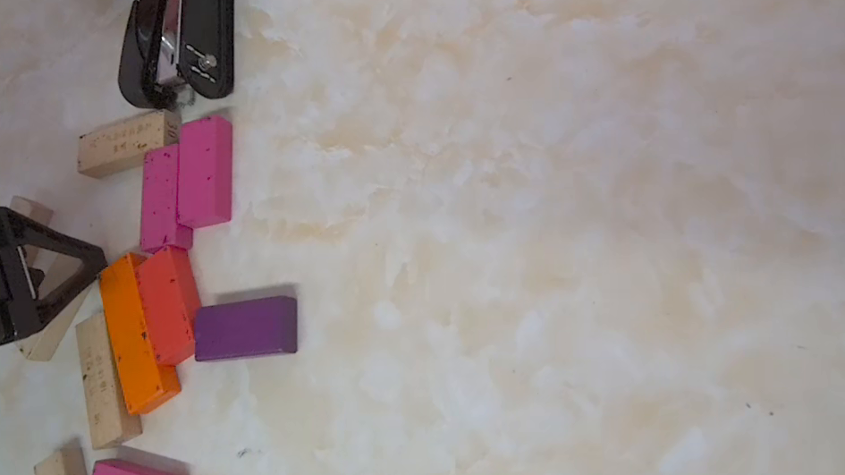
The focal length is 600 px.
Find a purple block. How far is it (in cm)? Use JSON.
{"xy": [240, 330], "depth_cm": 33.1}
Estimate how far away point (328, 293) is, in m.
0.33
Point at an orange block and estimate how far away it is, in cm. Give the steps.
Position in the image: (146, 379)
Opposite edges: (113, 263), (156, 407)
Span in the image = √((156 - 113)² + (407 - 263)²) = 150 px
Real span ≈ 9.1 cm
Depth = focal length · real span / span in the image = 600 · 9.1 / 150 = 36.4 cm
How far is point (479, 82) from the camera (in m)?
0.32
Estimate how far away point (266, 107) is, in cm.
37.0
